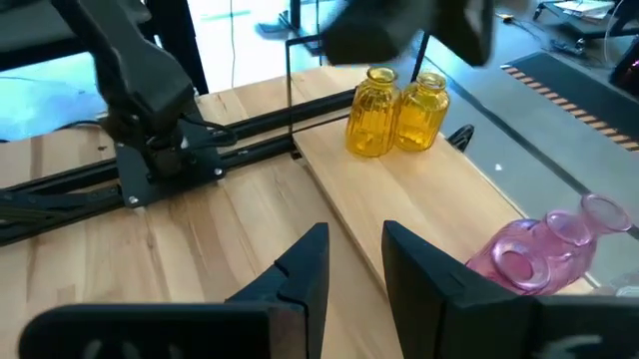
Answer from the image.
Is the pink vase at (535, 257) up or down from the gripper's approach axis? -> down
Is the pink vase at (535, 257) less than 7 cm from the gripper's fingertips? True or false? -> False
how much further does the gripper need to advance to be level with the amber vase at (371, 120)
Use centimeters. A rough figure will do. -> 29
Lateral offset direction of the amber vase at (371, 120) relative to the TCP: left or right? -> right
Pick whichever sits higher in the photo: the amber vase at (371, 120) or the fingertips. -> The amber vase at (371, 120)
